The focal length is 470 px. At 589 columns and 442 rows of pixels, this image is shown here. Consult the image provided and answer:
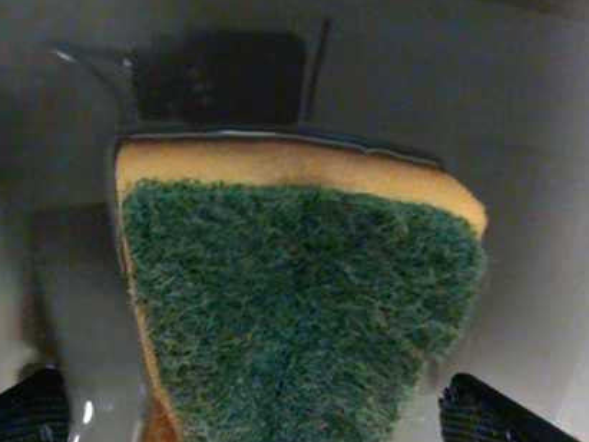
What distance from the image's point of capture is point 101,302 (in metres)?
0.088

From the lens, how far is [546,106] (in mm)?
94

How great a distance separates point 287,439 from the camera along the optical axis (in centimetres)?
8.4

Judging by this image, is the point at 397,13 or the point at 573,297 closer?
the point at 397,13

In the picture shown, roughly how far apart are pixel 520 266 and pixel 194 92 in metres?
0.076

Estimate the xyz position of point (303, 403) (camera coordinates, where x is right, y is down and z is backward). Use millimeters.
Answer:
(1, 33, -83)

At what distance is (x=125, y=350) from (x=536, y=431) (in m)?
0.073

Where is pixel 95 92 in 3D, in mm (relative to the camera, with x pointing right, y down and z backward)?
(-35, -22, -78)

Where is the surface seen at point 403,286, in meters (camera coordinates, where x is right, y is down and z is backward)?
(0.018, 0.011, -0.079)

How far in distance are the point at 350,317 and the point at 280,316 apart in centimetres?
1.2

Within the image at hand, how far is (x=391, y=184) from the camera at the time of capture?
0.076 m

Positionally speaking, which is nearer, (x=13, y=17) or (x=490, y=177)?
(x=13, y=17)

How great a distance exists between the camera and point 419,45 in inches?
3.39

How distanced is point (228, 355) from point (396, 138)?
0.050 metres

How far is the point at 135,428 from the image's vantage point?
0.317ft

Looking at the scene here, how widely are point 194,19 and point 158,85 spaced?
0.041 feet

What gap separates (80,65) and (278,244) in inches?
1.79

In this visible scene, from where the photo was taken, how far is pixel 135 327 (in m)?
0.091

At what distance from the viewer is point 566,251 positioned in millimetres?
103

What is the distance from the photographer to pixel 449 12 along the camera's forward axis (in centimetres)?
8.5

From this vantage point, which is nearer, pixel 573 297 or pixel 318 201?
pixel 318 201
